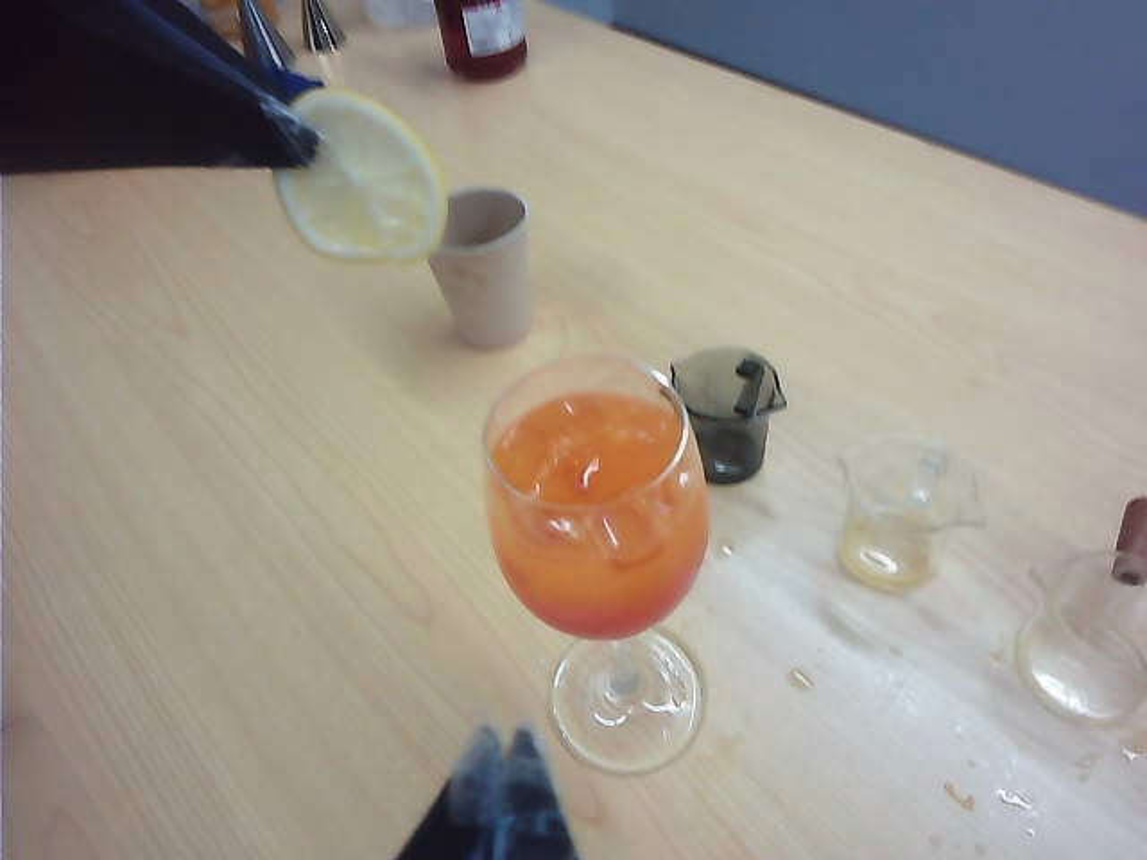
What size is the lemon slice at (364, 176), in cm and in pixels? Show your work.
Physical span: about 4.5 cm
Edges: (345, 257), (382, 107)
Apparent span = sqrt((382 - 345)^2 + (257 - 107)^2) = 154 px
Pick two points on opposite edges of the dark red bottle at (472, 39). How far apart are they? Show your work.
Physical span: about 8.3 cm
Edges: (443, 39), (524, 39)
Apparent span = 524 - 443 = 81 px
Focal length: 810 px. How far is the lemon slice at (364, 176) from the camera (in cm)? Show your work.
Depth = focal length * physical span / apparent span = 810 * 4.5 / 154 = 23.7 cm
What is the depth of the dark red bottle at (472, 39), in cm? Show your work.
Depth = focal length * physical span / apparent span = 810 * 8.3 / 81 = 83.0 cm
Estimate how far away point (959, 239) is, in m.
0.61
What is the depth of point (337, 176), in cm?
22.6
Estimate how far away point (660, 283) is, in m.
0.61
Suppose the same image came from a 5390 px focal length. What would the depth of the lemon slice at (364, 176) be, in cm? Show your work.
Depth = focal length * physical span / apparent span = 5390 * 4.5 / 154 = 157.5 cm
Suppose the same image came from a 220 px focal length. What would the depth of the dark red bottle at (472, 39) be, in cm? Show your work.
Depth = focal length * physical span / apparent span = 220 * 8.3 / 81 = 22.5 cm
